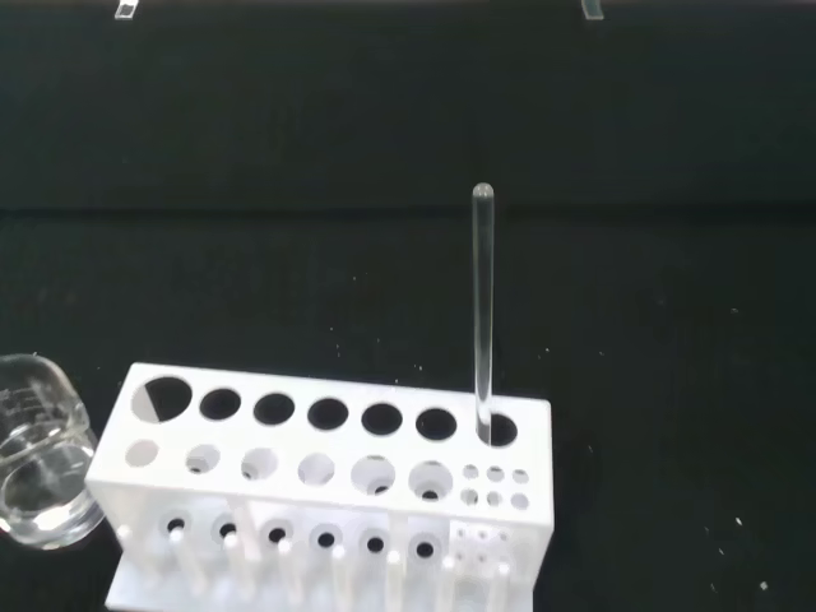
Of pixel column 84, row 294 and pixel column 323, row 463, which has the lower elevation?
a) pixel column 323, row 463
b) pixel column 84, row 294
b
